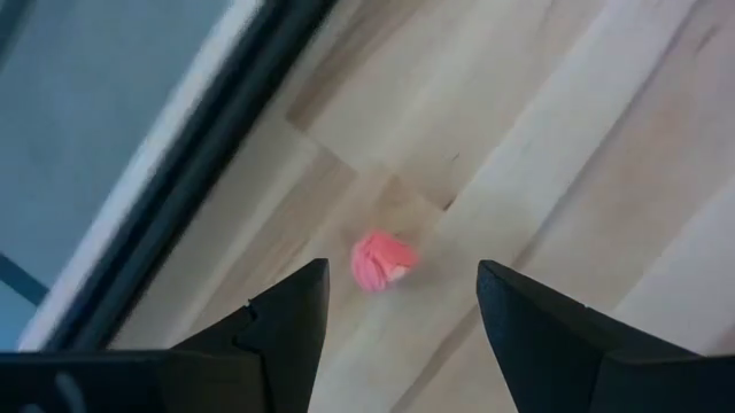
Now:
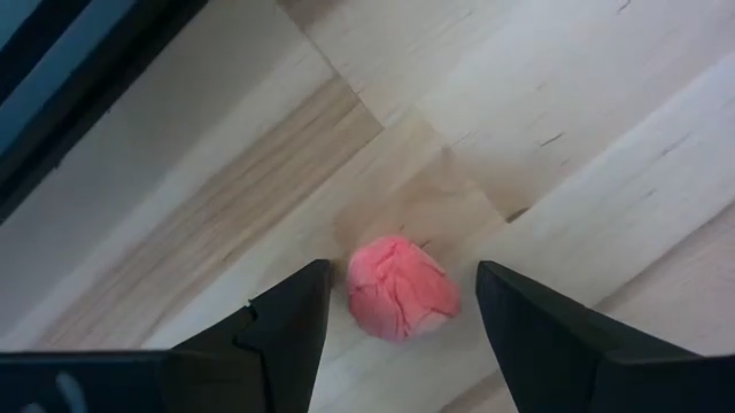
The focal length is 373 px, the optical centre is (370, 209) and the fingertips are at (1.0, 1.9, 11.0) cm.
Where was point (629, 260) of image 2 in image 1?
[530, 219]
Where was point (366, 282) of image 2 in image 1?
[361, 260]
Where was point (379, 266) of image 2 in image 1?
[365, 249]
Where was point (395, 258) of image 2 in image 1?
[374, 242]
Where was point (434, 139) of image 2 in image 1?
[387, 172]
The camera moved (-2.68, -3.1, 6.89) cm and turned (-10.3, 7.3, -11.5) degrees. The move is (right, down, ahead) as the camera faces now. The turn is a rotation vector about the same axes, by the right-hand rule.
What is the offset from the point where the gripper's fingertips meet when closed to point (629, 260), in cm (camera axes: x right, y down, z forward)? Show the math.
Same point in image 1: (530, 219)
Lens distortion: small
Without the rotation = (530, 219) rotated by (10.3, -7.3, 11.5) degrees = (479, 179)
Disparity in x = 479 - 629 = -150 px
Pixels from centre = 479 - 370 = 109 px
Depth = (focal length × move right - pixels from centre × move ahead) / disparity = (373 × (-2.68) - 109 × 6.89) / (-150) = (-999.64 - 751.01) / (-150) = -1750.65 / (-150) = 11.7 cm
Right of the camera = (x - centre x) × depth / focal length = (629 - 370) × 11.7 / 373 = 8.1 cm
Down from the camera = (y - centre y) × depth / focal length = (260 - 209) × 11.7 / 373 = 1.6 cm
Offset = (right, down, depth) - fingertips = (8.1, 1.6, 11.7) - (1.0, 1.9, 11.0) = (7.1, -0.3, 0.7) cm
Would closing now pinch that exact spot? no
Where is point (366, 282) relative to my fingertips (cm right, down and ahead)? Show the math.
Same point in image 1: (361, 260)
Lens distortion: small
Without the rotation = (361, 260) rotated by (10.3, -7.3, 11.5) degrees = (310, 186)
Disparity in y = 186 - 282 = -96 px
Pixels from centre = 186 - 209 = -23 px
Depth = (focal length × move down - pixels from centre × move ahead) / disparity = (373 × (-3.1) - (-23) × 6.89) / (-96) = (-1156.3 - (-158.47)) / (-96) = -997.83 / (-96) = 10.4 cm
Right of the camera = (x - centre x) × depth / focal length = (366 - 370) × 10.4 / 373 = -0.1 cm
Down from the camera = (y - centre y) × depth / focal length = (282 - 209) × 10.4 / 373 = 2.0 cm
Offset = (right, down, depth) - fingertips = (-0.1, 2.0, 10.4) - (1.0, 1.9, 11.0) = (-1.1, 0.1, -0.6) cm
Would closing now pinch that exact spot? yes
